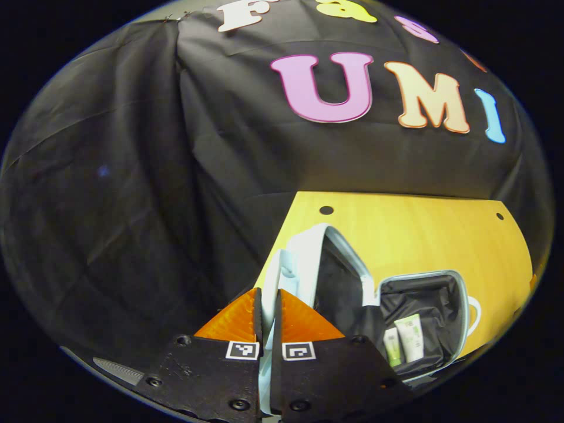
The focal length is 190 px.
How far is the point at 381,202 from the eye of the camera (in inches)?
24.00

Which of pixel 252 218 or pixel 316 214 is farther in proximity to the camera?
pixel 252 218

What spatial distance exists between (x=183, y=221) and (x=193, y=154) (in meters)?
0.323

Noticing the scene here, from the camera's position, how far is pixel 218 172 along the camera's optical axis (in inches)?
29.72

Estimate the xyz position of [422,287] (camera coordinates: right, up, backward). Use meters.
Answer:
(0.320, -0.191, -0.303)

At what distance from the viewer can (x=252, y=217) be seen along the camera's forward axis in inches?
35.27

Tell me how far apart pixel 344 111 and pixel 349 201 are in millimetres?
358

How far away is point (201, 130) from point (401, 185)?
81.3 cm

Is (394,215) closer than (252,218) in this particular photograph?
Yes

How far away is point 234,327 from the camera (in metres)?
0.080

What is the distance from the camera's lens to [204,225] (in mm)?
813

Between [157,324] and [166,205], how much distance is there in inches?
20.80

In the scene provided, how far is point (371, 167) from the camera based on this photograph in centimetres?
61.6

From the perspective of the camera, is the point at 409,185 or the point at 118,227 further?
the point at 409,185

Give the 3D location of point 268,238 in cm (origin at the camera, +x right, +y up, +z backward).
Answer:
(-7.2, -16.0, -97.7)

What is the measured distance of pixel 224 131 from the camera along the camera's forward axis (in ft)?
2.065

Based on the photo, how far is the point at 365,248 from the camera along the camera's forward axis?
1.505 feet
